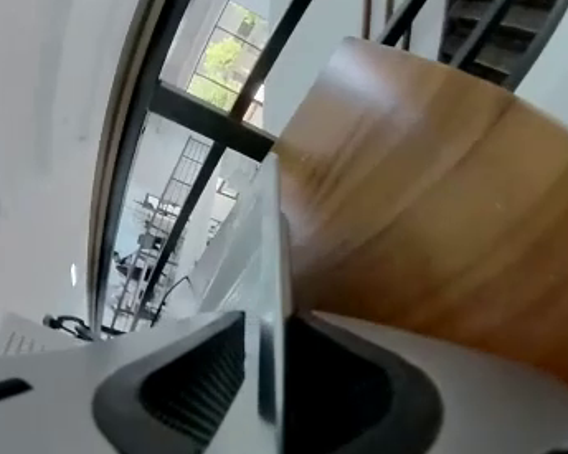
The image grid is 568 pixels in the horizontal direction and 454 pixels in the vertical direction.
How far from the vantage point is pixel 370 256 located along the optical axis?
125mm

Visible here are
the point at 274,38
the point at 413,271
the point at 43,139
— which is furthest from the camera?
the point at 43,139

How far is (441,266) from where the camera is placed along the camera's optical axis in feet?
0.298

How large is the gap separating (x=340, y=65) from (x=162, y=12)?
1.000 feet

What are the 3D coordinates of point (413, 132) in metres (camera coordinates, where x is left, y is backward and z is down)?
(-0.070, -0.119, -0.048)

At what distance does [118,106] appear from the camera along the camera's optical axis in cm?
36.6

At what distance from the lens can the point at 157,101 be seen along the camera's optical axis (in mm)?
390

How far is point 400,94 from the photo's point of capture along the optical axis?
13.4cm

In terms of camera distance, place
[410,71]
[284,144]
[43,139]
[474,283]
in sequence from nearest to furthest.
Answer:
[474,283], [410,71], [284,144], [43,139]

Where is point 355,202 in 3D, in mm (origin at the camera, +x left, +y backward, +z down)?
(-43, -147, -14)

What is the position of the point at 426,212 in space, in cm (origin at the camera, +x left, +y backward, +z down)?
(-6.3, -10.3, -0.5)

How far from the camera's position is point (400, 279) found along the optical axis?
106mm

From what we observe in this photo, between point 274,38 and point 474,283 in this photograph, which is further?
point 274,38

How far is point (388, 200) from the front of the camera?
0.409ft

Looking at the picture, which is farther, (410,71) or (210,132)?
(210,132)

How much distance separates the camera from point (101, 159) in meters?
0.448

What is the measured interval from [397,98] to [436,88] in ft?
0.096

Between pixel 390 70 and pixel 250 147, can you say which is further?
pixel 250 147

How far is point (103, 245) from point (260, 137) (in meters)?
0.579

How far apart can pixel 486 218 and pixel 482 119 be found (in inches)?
1.73

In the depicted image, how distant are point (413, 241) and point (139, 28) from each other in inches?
18.08

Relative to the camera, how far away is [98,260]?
0.684 meters

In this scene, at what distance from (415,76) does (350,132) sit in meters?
0.059
